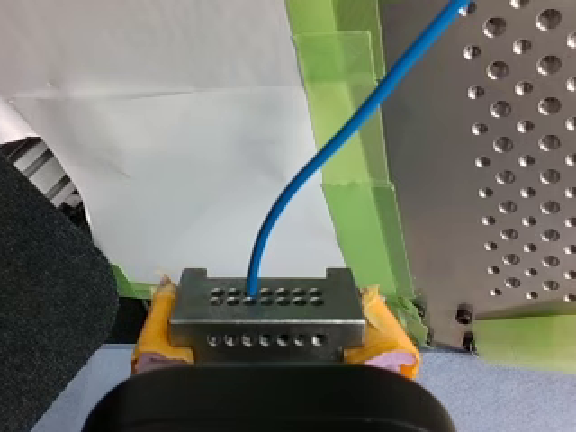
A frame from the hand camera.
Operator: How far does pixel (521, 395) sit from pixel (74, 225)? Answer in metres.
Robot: 0.394
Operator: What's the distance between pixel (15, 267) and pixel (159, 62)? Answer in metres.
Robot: 0.235
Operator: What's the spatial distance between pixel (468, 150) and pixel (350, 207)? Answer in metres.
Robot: 0.081
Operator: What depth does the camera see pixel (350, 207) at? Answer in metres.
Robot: 0.335
